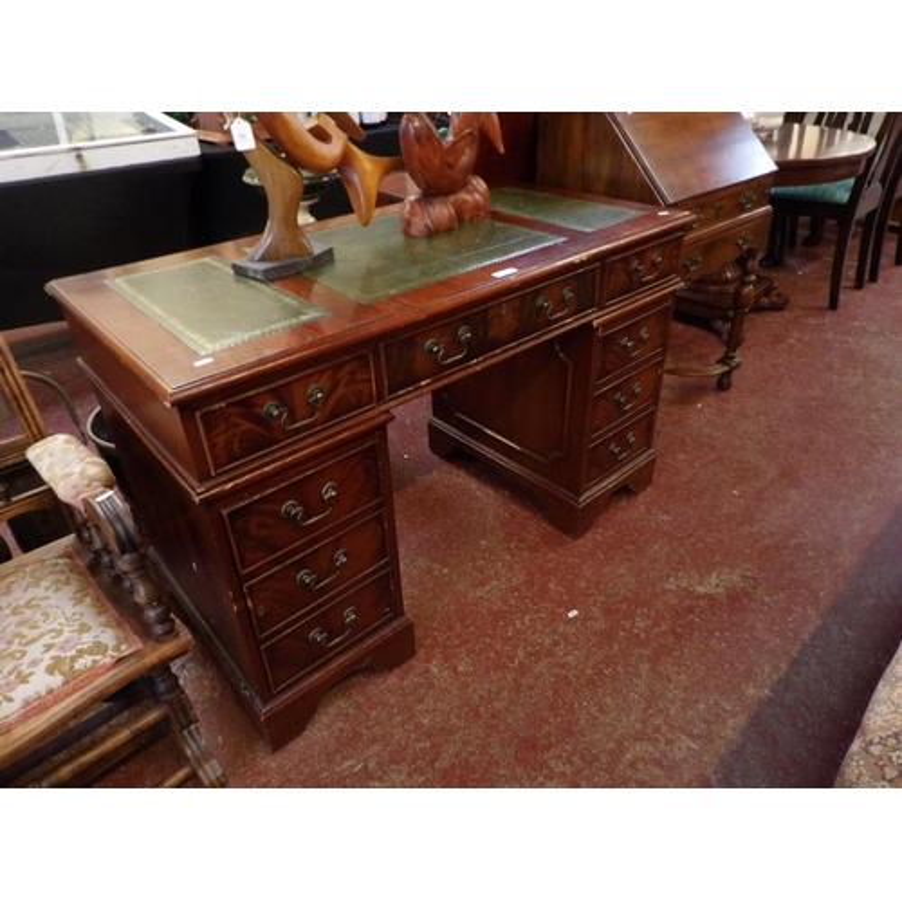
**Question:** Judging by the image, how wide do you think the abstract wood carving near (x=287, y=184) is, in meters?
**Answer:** ~0.365 m

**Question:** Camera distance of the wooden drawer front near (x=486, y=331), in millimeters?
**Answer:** ~1898 mm

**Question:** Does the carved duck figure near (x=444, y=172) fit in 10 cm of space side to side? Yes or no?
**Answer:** no

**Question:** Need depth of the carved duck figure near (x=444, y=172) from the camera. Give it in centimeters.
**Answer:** ~205.6 cm

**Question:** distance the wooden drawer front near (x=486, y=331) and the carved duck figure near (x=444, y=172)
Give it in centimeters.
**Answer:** ~41.0 cm

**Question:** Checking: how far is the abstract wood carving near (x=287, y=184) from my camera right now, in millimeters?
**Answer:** ~1825 mm

